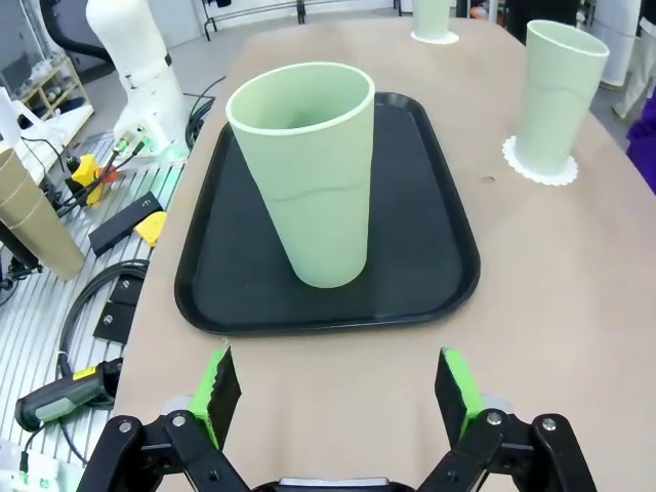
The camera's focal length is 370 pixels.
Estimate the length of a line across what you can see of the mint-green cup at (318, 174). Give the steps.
Actual size ≈ 7.2 cm
Opposite edges: (251, 172), (369, 176)
Apparent size = √((369 - 251)² + (176 - 172)²) = 118 px
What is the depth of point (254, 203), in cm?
38.0
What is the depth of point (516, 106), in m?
0.453
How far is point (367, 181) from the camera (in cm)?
23.5
